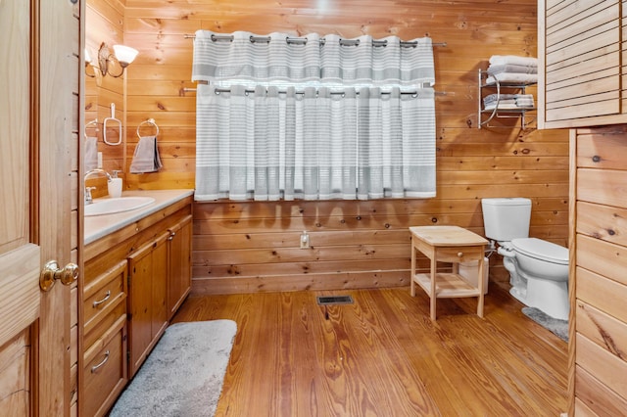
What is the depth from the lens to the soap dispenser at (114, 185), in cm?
229.9
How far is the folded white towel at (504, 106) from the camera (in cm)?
276.2
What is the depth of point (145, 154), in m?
2.607
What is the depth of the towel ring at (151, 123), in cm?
268.8
